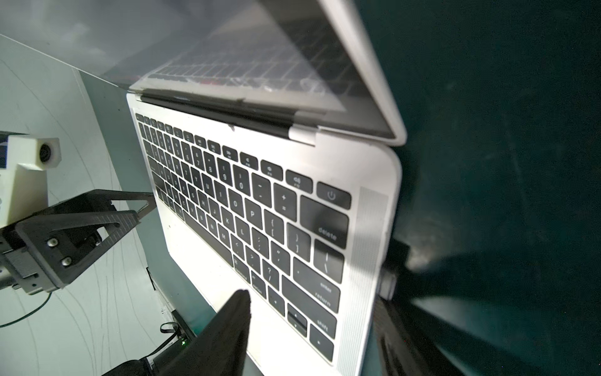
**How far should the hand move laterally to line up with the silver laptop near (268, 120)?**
0.8 inches left

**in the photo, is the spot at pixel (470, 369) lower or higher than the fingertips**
lower

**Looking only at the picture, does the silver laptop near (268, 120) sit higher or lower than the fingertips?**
higher

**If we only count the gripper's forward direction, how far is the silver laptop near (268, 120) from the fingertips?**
2.0 inches

